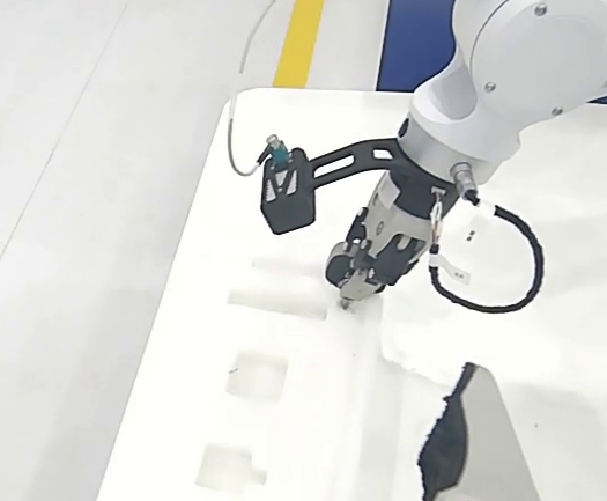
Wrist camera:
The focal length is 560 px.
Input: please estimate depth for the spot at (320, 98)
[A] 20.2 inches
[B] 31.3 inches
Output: B
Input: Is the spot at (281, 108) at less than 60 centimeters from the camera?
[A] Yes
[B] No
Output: B
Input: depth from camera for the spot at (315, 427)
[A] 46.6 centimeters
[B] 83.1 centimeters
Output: A
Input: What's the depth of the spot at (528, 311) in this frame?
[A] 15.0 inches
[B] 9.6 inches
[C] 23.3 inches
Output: C
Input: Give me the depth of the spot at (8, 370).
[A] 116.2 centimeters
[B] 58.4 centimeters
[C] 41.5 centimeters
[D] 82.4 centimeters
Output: A
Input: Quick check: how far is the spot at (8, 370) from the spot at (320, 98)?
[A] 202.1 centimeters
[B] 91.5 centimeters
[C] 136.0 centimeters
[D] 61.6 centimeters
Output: B
